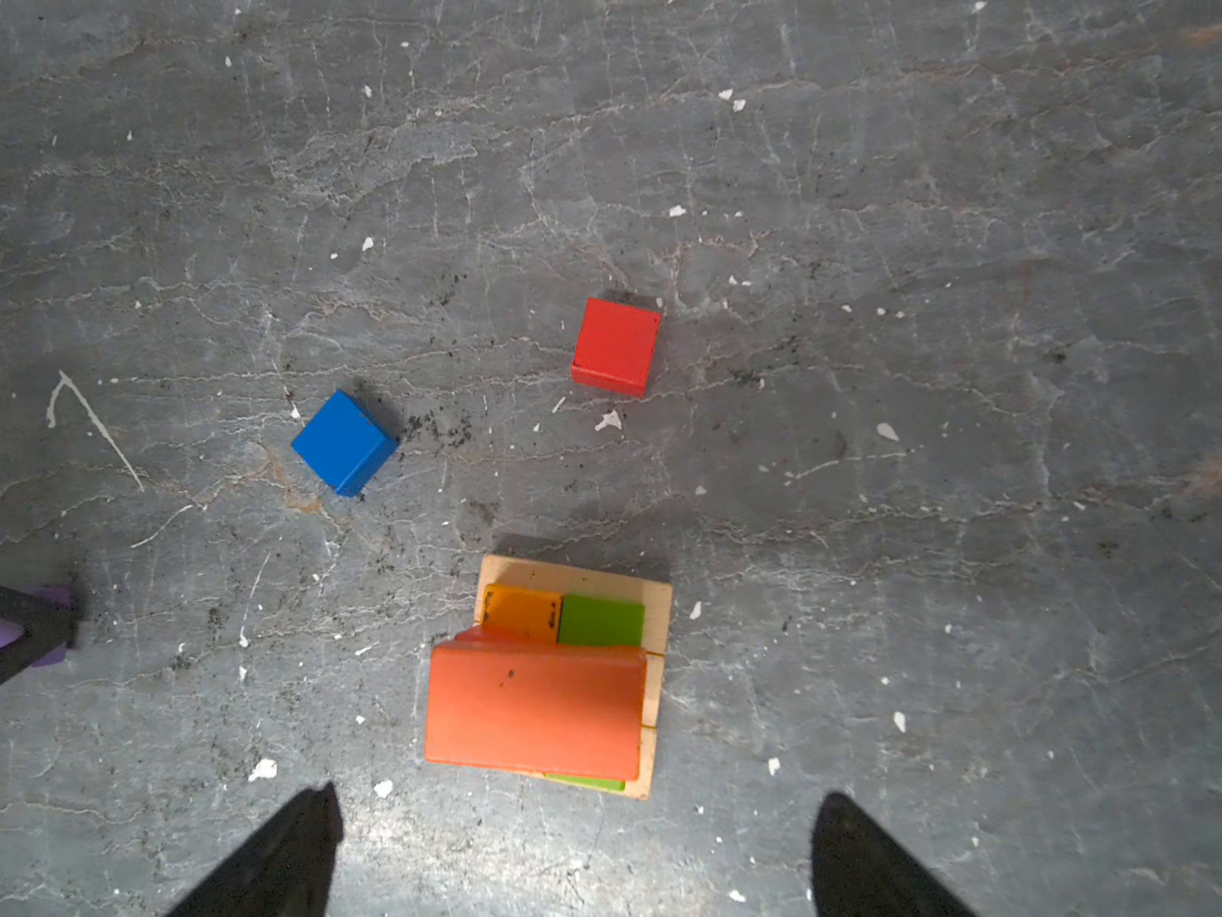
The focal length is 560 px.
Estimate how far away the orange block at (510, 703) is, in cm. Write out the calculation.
Real span ≈ 5.8 cm
Edges: (428, 697), (641, 715)
Span in pixels = sqrt((641 - 428)^2 + (715 - 697)^2) = 214 px
Distance from the camera = focal length * real span / span in pixels = 560 * 5.8 / 214 = 15.2 cm
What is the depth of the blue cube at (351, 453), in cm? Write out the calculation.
Real span ≈ 3.3 cm
Edges: (314, 416), (372, 475)
Span in pixels = sqrt((372 - 314)^2 + (475 - 416)^2) = 83 px
Distance from the camera = focal length * real span / span in pixels = 560 * 3.3 / 83 = 22.3 cm
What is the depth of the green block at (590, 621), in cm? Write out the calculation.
Real span ≈ 2.9 cm
Edges: (560, 618), (642, 627)
Span in pixels = sqrt((642 - 560)^2 + (627 - 618)^2) = 82 px
Distance from the camera = focal length * real span / span in pixels = 560 * 2.9 / 82 = 19.8 cm
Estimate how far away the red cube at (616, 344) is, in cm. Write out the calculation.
Real span ≈ 3.2 cm
Edges: (606, 389), (626, 305)
Span in pixels = sqrt((626 - 606)^2 + (389 - 305)^2) = 86 px
Distance from the camera = focal length * real span / span in pixels = 560 * 3.2 / 86 = 20.8 cm
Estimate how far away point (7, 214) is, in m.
0.270
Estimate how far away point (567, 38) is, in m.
0.252
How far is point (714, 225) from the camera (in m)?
0.237
